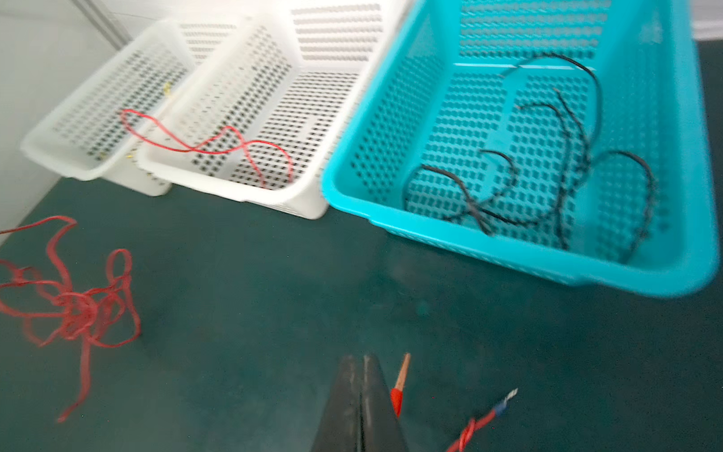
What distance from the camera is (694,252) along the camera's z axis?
17.6cm

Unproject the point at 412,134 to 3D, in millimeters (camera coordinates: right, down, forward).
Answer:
(66, -111, 382)

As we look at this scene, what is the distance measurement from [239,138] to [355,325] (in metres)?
0.34

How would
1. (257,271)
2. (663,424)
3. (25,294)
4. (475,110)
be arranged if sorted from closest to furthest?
(663,424) < (257,271) < (475,110) < (25,294)

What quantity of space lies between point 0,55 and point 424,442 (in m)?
0.86

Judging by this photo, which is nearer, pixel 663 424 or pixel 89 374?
pixel 663 424

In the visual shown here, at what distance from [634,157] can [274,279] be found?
361 millimetres

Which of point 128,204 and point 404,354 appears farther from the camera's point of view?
point 128,204

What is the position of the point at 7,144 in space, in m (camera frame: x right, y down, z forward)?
(-0.651, -0.141, 0.530)

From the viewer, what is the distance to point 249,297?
356mm

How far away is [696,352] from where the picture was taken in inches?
9.40

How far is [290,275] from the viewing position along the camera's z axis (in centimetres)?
35.7

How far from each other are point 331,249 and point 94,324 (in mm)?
327

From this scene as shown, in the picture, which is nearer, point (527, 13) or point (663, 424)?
point (663, 424)

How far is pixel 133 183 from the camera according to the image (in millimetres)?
431

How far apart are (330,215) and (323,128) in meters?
0.15

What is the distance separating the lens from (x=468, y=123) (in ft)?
1.29

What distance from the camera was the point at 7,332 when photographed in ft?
1.39

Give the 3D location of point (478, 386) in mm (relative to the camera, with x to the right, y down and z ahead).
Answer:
(97, 124, 263)

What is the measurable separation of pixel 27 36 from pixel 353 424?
2.810ft

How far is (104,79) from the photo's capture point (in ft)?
1.72

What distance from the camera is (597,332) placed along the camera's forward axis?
0.852 ft

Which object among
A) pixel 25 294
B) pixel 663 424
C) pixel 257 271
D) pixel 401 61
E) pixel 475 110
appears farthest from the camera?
pixel 25 294
